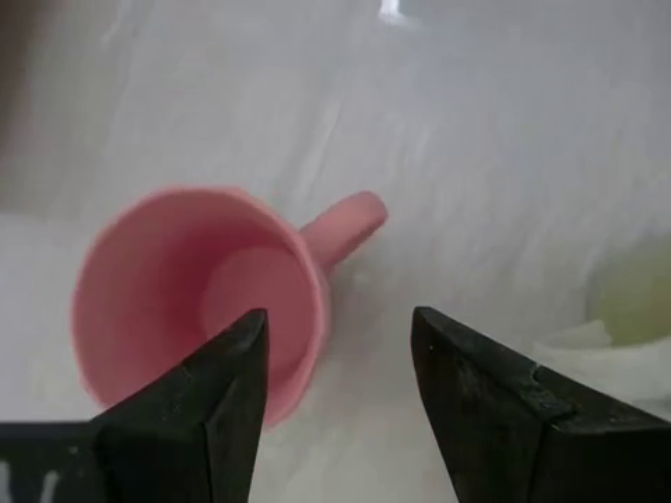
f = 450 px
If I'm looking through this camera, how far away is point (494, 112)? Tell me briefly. In camera coordinates, point (494, 112) has a depth of 0.237 meters.
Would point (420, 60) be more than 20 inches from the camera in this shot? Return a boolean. False
